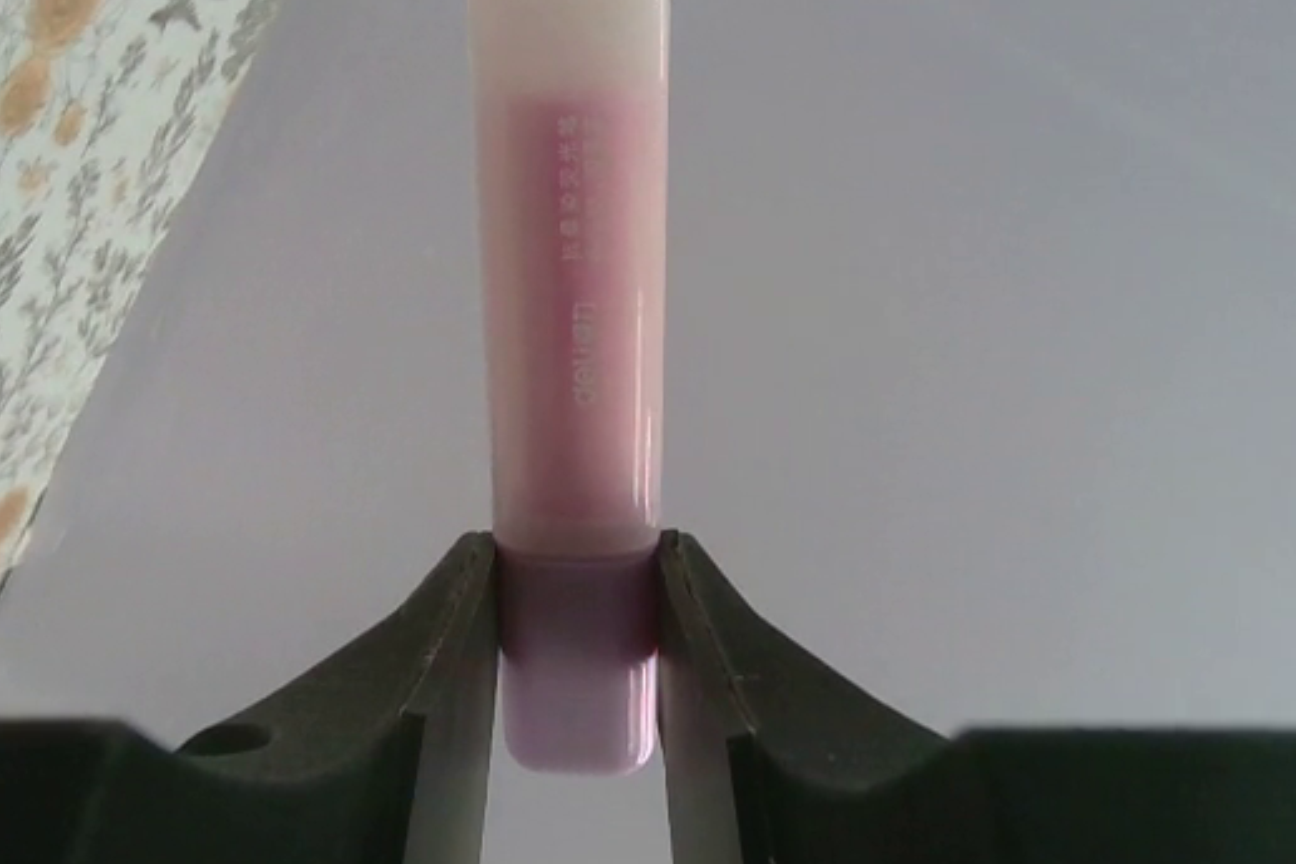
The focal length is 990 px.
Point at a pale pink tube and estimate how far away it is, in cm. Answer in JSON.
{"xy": [568, 3], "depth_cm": 10.9}
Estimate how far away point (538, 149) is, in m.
0.113
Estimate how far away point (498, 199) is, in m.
0.116
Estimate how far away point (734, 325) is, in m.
0.596
